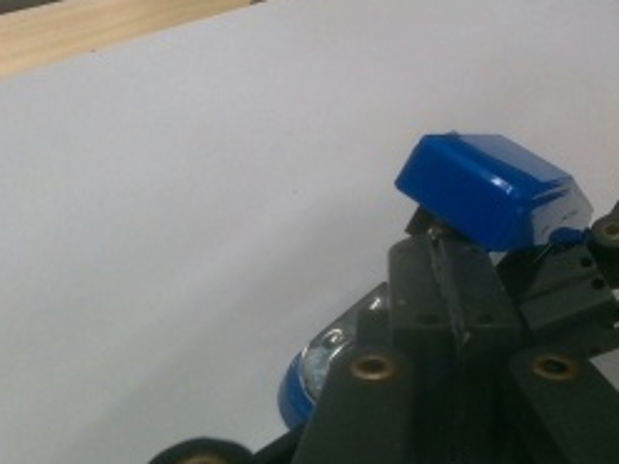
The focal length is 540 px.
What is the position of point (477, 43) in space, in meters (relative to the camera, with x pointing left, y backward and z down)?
(-0.108, -0.338, -0.121)

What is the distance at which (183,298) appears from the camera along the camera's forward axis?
0.186 meters

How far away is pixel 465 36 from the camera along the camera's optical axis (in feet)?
1.130

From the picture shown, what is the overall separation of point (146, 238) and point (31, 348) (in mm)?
52

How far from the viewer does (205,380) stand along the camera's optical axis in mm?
165

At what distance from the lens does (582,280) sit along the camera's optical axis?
0.115 m

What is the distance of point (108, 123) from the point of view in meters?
0.249

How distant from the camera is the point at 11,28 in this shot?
34.3 cm

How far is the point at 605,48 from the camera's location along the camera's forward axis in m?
0.354

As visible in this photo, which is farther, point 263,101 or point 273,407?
point 263,101

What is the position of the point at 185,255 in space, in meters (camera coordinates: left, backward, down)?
(0.043, -0.198, 0.009)

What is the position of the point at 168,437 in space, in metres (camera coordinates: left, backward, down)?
(0.038, -0.152, 0.056)

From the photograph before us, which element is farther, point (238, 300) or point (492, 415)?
point (238, 300)

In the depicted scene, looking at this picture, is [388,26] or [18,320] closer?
[18,320]

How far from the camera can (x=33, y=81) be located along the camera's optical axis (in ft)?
0.874

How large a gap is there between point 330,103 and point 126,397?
0.172 meters

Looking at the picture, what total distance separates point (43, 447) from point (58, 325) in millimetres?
39

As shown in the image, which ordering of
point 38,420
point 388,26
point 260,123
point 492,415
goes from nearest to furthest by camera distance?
point 492,415, point 38,420, point 260,123, point 388,26

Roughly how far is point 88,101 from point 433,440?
0.236 metres

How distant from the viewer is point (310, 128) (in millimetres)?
258

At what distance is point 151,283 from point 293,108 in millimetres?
120

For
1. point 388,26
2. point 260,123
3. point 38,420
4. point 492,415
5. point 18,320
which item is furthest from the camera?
point 388,26

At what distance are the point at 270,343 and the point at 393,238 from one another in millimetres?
67
